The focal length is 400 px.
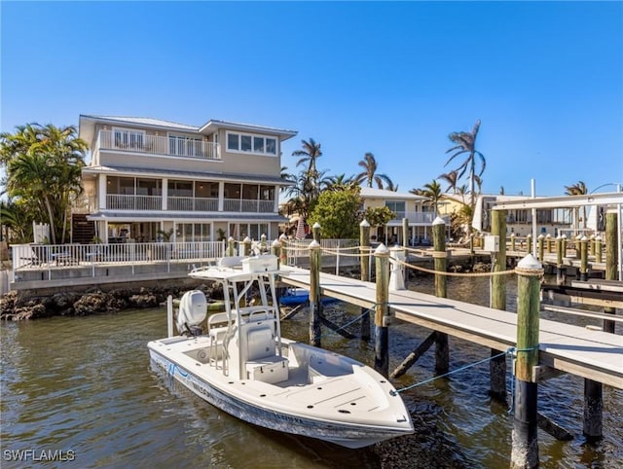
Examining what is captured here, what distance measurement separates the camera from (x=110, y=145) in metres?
22.9

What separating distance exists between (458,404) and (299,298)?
30.1ft

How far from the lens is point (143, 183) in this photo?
971 inches

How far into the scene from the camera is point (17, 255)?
55.2ft

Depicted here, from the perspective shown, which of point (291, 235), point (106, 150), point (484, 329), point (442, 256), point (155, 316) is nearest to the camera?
point (484, 329)

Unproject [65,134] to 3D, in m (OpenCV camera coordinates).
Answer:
(-17.12, -6.95, 27.86)

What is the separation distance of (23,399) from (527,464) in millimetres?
9847

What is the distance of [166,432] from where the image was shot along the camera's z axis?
24.1 feet

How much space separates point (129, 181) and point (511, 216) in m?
39.4

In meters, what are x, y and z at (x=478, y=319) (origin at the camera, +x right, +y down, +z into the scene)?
(3.12, 1.59, 7.48)

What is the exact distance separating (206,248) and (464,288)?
1512 centimetres

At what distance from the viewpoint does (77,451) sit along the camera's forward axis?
22.4ft

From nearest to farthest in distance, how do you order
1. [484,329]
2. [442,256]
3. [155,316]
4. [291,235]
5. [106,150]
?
[484,329]
[442,256]
[155,316]
[106,150]
[291,235]

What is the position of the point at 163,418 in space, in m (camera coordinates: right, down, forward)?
(-2.92, 3.62, 7.86)

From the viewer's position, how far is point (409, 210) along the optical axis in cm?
3919

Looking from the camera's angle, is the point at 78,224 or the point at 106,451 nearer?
the point at 106,451

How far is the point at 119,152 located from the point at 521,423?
76.6 feet

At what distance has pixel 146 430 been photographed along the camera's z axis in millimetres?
7434

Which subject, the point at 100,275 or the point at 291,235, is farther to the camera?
the point at 291,235

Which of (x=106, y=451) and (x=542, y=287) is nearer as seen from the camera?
(x=106, y=451)

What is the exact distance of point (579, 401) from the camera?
27.2 ft

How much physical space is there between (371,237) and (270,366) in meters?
29.1

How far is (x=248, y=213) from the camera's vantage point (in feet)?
86.8
